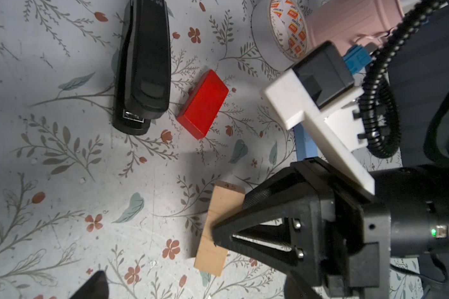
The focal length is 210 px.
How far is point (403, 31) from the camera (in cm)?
11.8
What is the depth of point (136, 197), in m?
0.174
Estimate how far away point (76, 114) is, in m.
0.157
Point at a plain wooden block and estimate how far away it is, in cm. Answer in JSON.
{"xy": [228, 194], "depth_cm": 16.6}
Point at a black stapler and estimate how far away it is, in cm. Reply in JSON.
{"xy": [143, 75], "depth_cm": 14.0}
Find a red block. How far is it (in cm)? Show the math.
Location: (196, 116)
Opposite edges: (188, 131), (219, 78)
Apparent span = √((219 − 188)² + (131 − 78)²) = 61 px
Real span ≈ 6.2 cm
Depth = focal length × real span ÷ apparent span = 210 × 6.2 ÷ 61 = 21.3 cm
